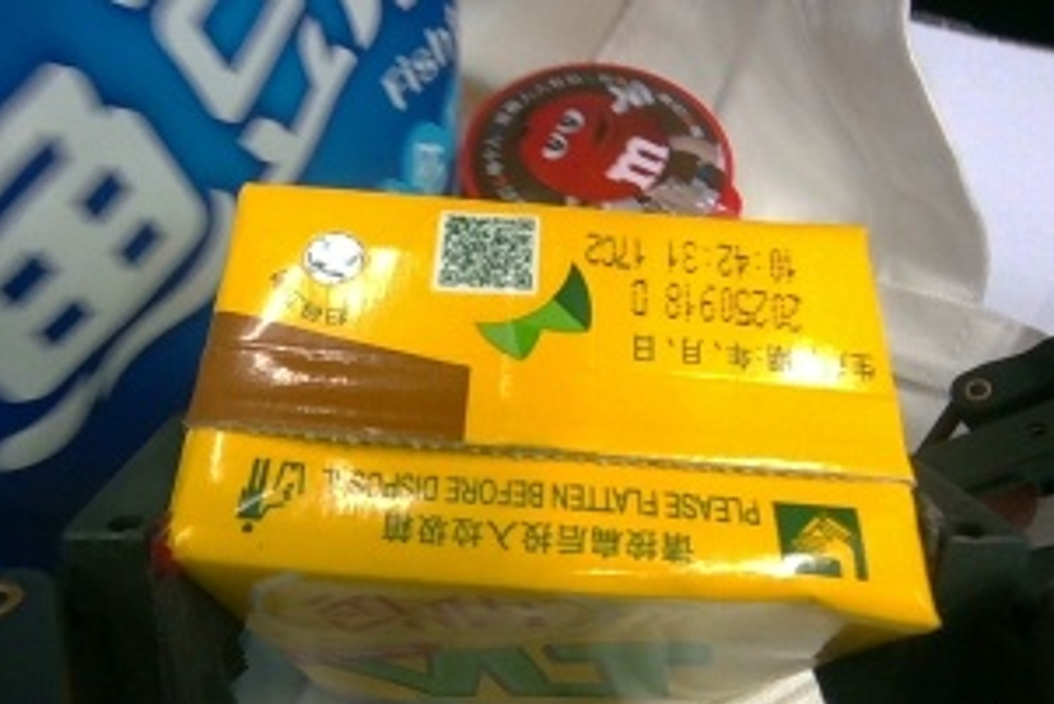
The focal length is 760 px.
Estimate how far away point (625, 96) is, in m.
0.186
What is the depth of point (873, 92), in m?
0.185
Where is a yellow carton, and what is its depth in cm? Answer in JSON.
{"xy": [442, 464], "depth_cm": 5.7}
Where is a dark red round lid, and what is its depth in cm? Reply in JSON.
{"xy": [590, 134], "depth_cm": 18.0}
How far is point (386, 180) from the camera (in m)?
0.132
